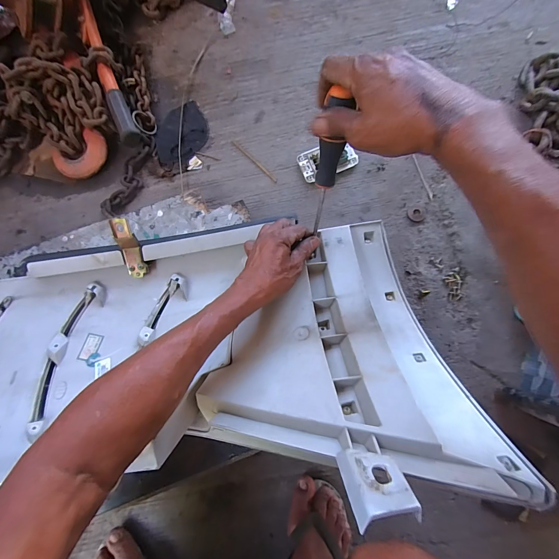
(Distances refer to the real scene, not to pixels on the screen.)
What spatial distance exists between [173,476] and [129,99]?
70.2 centimetres

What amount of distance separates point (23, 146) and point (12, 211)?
0.134m

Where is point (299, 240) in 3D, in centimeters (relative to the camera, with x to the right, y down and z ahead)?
(2.9, -5.5, 42.0)

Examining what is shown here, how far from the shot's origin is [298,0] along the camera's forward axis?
2.121 feet

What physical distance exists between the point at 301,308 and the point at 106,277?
30.5cm

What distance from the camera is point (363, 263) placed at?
0.468 metres

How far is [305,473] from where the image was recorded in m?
0.505

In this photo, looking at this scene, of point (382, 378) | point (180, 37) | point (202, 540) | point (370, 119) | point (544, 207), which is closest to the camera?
point (544, 207)

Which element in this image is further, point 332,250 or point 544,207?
point 332,250

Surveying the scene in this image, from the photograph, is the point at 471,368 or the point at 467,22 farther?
the point at 467,22

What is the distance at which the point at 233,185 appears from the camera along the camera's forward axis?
1.985 feet

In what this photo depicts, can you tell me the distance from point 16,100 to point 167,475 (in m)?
0.710

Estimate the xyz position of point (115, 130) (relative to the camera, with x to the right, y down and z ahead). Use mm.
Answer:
(-332, -303, 603)

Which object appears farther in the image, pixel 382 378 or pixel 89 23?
pixel 89 23

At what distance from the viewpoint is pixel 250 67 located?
0.639 m

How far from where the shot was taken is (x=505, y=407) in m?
0.509

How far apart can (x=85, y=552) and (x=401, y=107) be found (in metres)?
0.772

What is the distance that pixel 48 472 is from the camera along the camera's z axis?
0.220 m

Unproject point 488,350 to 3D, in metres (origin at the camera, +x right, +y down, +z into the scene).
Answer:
(0.364, 0.124, 0.520)

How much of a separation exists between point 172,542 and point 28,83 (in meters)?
0.862

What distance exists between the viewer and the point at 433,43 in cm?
61.9

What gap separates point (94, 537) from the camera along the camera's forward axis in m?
0.504

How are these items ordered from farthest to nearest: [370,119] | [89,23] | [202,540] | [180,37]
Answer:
[180,37], [89,23], [202,540], [370,119]
